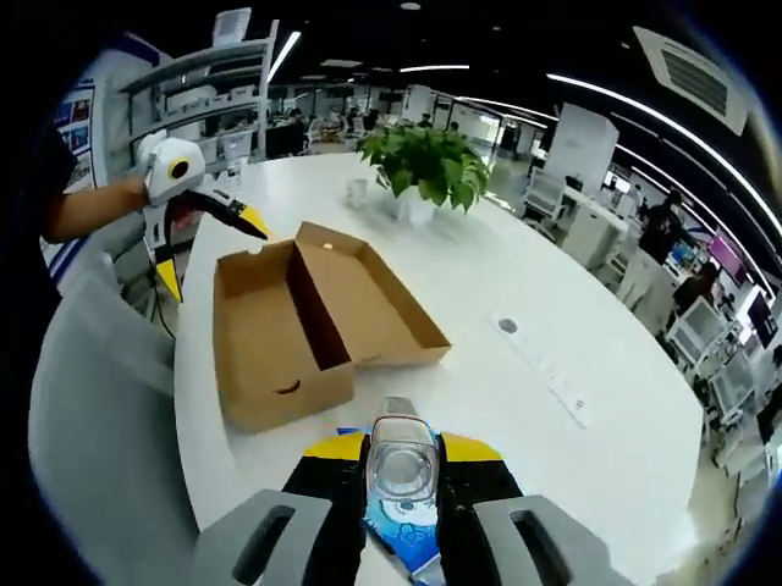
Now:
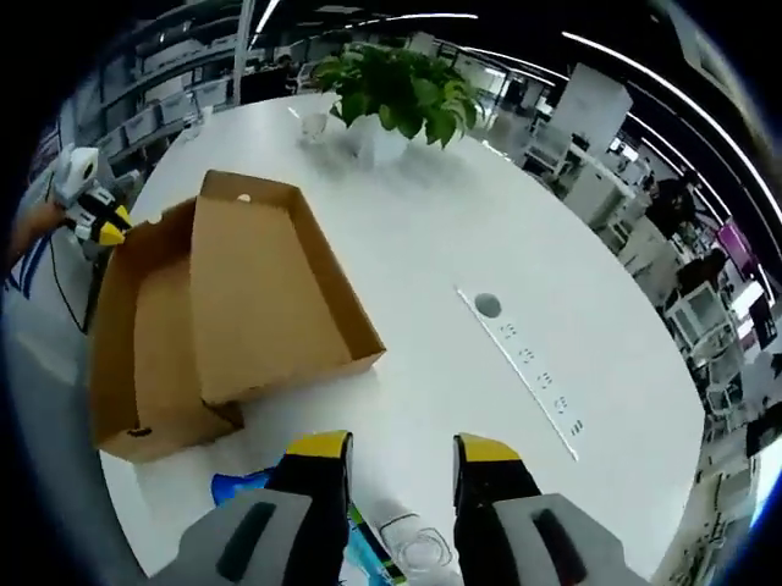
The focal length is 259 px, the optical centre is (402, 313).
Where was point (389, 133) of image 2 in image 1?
[424, 202]
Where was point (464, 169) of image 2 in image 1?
[481, 227]
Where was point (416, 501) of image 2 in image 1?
hidden
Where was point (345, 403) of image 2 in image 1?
[423, 384]
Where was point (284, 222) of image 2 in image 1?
[358, 267]
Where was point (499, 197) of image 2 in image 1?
[507, 248]
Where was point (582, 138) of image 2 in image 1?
[575, 179]
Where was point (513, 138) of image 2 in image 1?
[513, 186]
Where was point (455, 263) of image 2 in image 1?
[481, 298]
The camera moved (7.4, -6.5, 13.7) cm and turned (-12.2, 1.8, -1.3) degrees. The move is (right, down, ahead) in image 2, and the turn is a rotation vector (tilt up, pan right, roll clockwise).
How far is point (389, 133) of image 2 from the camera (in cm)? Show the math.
Match in image 1: (424, 202)
Lens distortion: too large to triangulate
Estimated depth ≈ 46.7 cm
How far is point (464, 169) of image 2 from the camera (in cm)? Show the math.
Match in image 1: (481, 227)
Lens distortion: too large to triangulate
Estimated depth ≈ 61.5 cm
